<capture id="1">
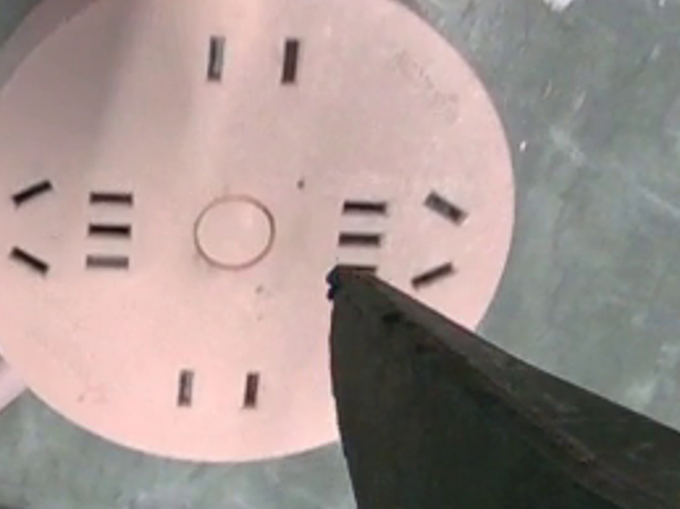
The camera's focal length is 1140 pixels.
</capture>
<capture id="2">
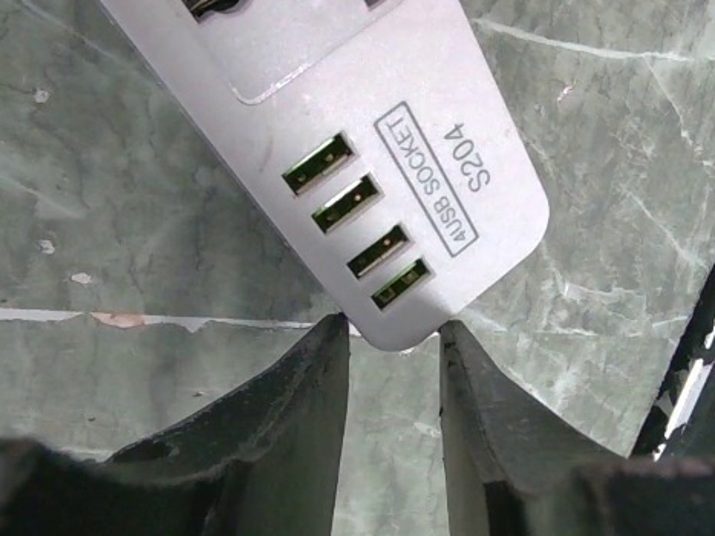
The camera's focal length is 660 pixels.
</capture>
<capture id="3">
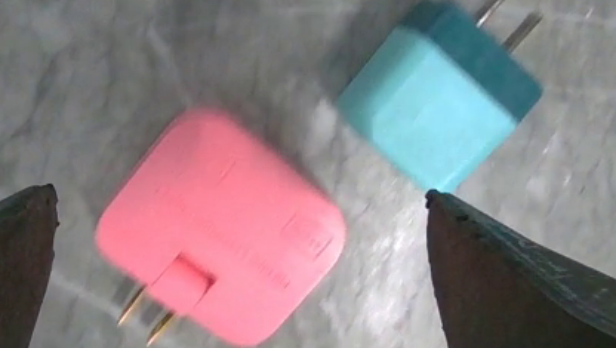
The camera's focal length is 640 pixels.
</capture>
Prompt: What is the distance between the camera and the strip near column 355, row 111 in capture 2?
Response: about 11.2cm

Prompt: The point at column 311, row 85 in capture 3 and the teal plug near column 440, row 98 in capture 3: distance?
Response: about 4.1cm

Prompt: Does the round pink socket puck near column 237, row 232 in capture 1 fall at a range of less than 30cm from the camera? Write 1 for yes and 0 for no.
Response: 1

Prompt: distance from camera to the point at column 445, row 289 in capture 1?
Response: about 22.2cm

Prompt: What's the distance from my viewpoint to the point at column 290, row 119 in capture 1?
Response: about 20.1cm

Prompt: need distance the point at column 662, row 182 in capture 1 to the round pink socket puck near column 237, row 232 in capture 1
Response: about 9.6cm

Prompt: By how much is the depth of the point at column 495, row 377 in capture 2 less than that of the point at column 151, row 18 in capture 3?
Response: 8.0cm

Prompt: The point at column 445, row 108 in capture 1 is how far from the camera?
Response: about 20.6cm

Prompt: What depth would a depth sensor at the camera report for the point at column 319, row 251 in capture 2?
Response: about 12.2cm

